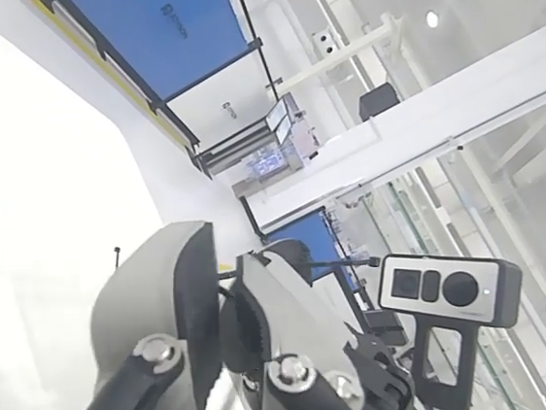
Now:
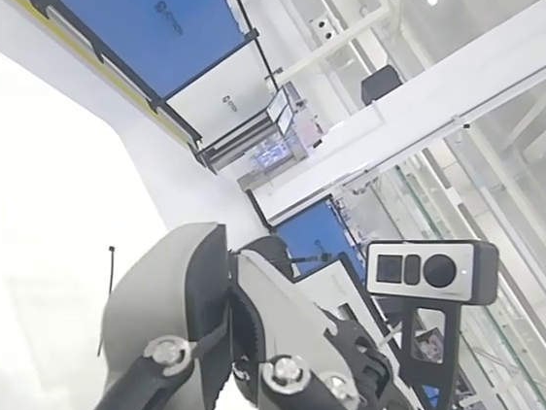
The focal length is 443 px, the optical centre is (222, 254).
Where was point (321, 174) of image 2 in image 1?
[315, 185]
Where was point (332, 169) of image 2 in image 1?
[327, 181]
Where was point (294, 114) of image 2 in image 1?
[292, 124]
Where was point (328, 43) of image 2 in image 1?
[329, 57]
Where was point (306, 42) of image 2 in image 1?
[307, 54]
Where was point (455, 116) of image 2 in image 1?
[449, 137]
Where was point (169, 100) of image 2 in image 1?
[169, 102]
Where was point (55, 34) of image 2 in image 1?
[60, 29]
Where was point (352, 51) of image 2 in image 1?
[352, 66]
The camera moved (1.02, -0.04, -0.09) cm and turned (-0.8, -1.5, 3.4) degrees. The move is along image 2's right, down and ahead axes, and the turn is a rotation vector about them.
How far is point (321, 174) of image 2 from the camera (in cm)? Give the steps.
In image 1: (315, 185)
Lens distortion: small
Corrected for the turn = (315, 185) rotated by (0.8, 1.5, -3.4) degrees = (323, 172)
Disparity in x = 323 − 321 = 2 px, too small to triangulate
Depth ≈ 351.5 cm
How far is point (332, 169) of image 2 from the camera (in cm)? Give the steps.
In image 1: (327, 181)
Lens distortion: small
Corrected for the turn = (327, 181) rotated by (0.8, 1.5, -3.4) degrees = (335, 168)
Disparity in x = 335 − 332 = 3 px, too small to triangulate
Depth ≈ 346.3 cm
